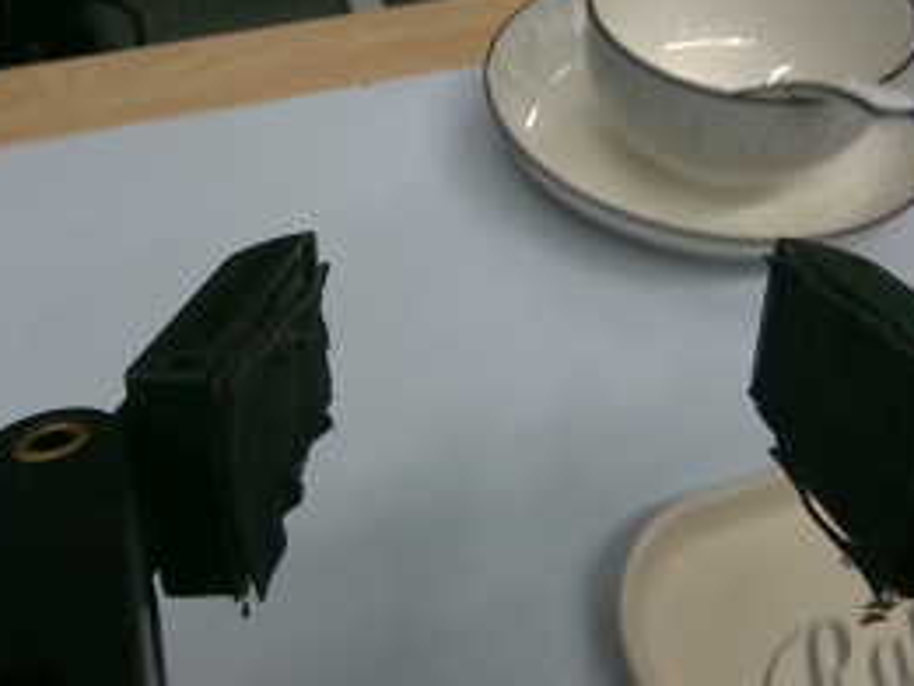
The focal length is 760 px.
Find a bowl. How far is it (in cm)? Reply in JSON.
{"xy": [754, 33], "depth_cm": 31.1}
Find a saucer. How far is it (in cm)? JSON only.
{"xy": [845, 194], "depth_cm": 28.6}
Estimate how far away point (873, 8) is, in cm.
27.7
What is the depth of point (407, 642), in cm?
19.5
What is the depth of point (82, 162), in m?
0.319
